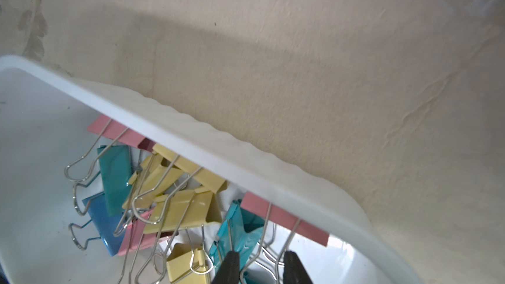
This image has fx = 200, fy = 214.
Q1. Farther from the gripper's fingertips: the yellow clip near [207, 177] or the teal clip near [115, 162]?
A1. The teal clip.

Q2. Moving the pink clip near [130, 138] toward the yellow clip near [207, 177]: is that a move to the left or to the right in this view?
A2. Right.

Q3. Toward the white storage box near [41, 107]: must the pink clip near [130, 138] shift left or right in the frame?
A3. Left.

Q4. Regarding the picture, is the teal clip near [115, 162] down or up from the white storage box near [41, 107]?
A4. Down.

